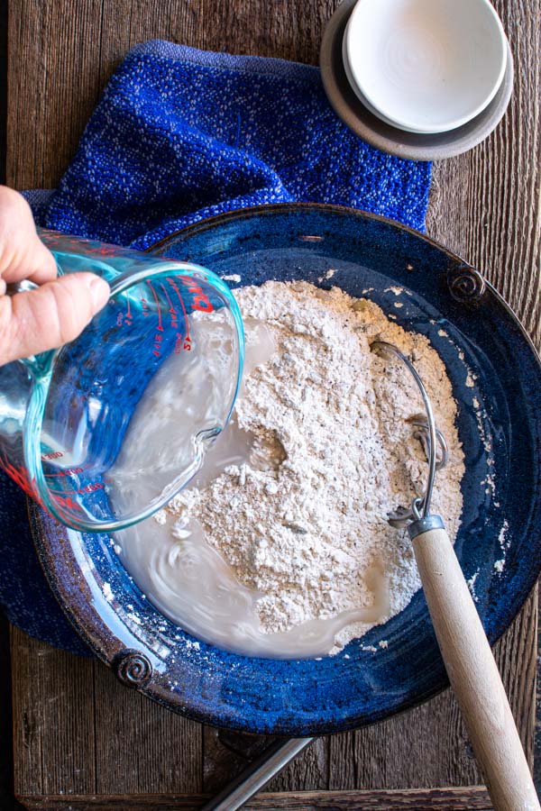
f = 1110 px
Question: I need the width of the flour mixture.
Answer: 24.8 cm.

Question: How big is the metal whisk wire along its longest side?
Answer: 11.6 cm.

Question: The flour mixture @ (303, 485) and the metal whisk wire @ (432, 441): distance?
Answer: 9.0 cm.

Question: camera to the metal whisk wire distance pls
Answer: 73.3 cm.

